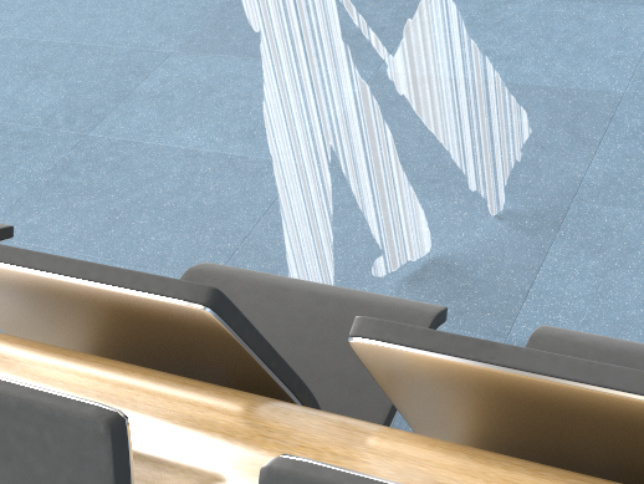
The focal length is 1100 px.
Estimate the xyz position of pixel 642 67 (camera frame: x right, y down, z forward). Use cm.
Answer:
(89, -48, 305)

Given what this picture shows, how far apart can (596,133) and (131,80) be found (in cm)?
150

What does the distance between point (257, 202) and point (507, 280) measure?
0.74m

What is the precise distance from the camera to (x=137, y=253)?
9.16 feet

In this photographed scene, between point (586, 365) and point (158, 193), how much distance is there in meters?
2.11

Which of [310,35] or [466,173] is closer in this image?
[310,35]

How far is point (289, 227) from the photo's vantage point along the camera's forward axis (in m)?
2.28

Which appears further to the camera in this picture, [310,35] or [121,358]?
[310,35]

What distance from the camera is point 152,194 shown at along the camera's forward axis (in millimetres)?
2987

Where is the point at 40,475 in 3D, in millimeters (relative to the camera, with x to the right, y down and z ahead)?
(-286, 237, 1122)

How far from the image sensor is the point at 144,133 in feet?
10.7

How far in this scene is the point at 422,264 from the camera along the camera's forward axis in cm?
256

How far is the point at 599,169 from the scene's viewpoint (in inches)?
107

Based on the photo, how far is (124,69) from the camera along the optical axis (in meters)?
3.60

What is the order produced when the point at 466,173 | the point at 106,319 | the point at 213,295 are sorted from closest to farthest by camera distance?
the point at 213,295 → the point at 106,319 → the point at 466,173

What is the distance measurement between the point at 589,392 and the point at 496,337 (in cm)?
133

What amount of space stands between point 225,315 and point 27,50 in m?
2.87

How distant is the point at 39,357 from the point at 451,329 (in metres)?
1.22

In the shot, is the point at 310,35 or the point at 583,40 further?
the point at 583,40

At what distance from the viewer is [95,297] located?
1.29 m

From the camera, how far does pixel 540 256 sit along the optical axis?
2506 millimetres

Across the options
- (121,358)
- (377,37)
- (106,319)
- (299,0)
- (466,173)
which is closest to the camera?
(106,319)

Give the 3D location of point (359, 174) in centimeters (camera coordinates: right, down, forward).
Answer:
(8, -14, 233)
